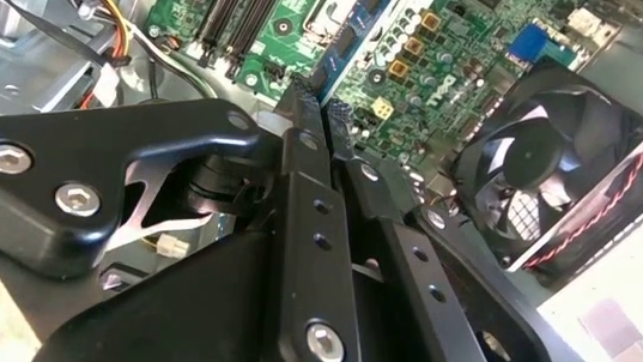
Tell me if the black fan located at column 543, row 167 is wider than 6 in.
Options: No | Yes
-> No
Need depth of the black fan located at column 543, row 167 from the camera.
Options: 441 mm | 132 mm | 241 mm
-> 241 mm
